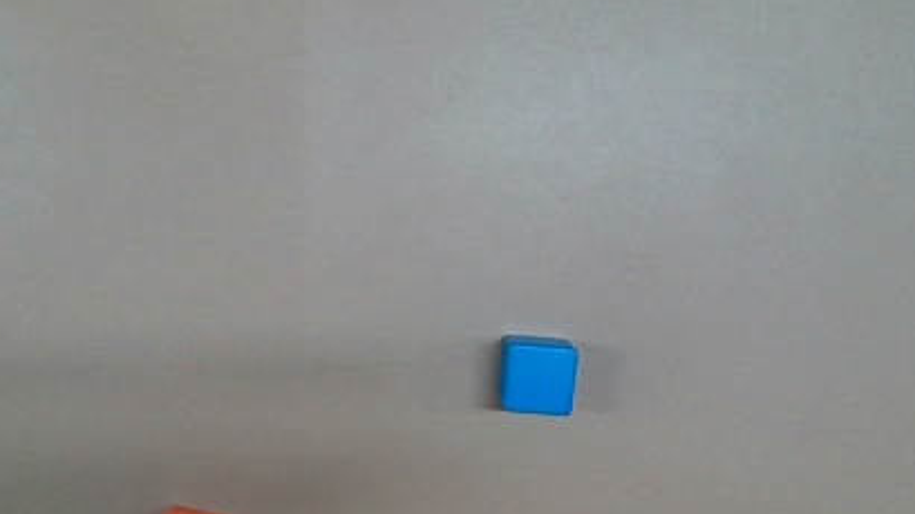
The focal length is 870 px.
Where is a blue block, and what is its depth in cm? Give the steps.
Pixel: (535, 374)
Endpoints: (502, 375), (576, 375)
Apparent span = 576 - 502 = 74 px
Actual span ~ 5.2 cm
Depth = focal length * actual span / apparent span = 870 * 5.2 / 74 = 61.1 cm
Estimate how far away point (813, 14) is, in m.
0.61
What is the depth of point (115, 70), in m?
0.62
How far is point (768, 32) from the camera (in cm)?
61.4
